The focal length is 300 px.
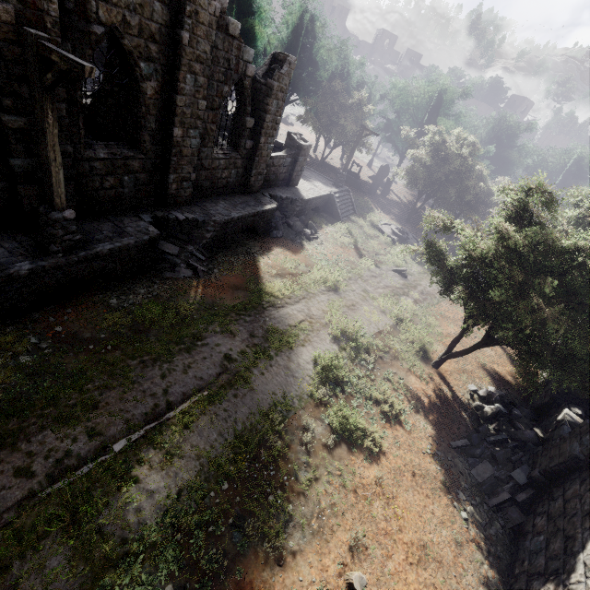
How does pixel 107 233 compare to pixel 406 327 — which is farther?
pixel 406 327

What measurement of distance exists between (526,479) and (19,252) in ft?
50.6

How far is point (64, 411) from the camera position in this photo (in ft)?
20.4

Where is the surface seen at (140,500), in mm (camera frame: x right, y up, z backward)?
(-2871, -3813, -5484)

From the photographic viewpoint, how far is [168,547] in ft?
17.0

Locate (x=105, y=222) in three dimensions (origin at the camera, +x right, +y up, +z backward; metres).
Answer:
(-6.33, 2.42, -9.85)

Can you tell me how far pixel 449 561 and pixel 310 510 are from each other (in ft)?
11.4

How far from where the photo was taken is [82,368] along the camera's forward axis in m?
7.06

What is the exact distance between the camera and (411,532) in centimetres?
694

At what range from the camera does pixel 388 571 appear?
6.12 metres

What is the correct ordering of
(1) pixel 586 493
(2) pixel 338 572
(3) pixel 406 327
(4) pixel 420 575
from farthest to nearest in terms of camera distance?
(3) pixel 406 327 → (1) pixel 586 493 → (4) pixel 420 575 → (2) pixel 338 572

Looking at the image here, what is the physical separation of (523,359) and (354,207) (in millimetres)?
18531

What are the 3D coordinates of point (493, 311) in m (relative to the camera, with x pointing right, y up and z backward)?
(5.94, -0.48, -8.82)

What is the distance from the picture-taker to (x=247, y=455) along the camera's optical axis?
6922mm

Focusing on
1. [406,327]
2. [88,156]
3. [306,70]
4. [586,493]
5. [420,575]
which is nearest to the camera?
[420,575]

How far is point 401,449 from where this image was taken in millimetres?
8648

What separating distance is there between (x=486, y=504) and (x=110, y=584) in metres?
9.11

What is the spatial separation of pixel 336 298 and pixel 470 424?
713 cm

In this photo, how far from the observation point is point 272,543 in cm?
575

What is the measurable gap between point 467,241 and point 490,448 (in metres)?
6.74

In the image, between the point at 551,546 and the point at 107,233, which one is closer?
the point at 551,546

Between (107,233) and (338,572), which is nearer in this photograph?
(338,572)

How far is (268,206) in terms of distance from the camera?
51.9 feet
